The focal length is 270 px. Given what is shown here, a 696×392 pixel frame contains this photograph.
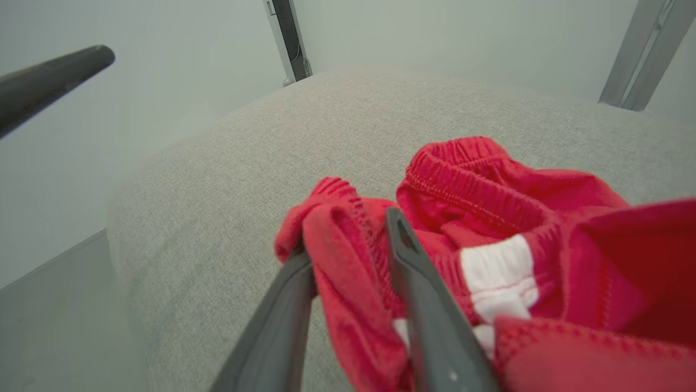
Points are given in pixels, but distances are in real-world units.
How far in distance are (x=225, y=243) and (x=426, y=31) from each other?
727 millimetres

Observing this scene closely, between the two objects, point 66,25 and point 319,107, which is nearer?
point 319,107

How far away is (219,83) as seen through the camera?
0.766 metres

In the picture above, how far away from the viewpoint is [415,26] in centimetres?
70.4

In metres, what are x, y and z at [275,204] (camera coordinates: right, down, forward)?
(-0.064, 0.009, 0.243)

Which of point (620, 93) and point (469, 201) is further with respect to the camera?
point (620, 93)

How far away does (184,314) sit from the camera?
0.195m

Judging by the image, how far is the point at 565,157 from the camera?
0.726 feet

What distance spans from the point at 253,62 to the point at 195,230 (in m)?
0.725

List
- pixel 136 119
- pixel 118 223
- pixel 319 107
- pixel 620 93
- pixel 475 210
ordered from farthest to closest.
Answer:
pixel 136 119 → pixel 620 93 → pixel 319 107 → pixel 118 223 → pixel 475 210

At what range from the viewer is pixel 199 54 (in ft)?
2.290

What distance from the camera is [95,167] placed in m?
0.632

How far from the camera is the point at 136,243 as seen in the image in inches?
10.47

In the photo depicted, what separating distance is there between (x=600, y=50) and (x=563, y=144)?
42.2 cm

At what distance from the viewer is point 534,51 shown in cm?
54.5

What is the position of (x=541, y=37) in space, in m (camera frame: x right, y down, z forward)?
(0.394, -0.316, 0.522)

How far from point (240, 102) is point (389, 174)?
74.3 centimetres

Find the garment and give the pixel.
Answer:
(490, 185)
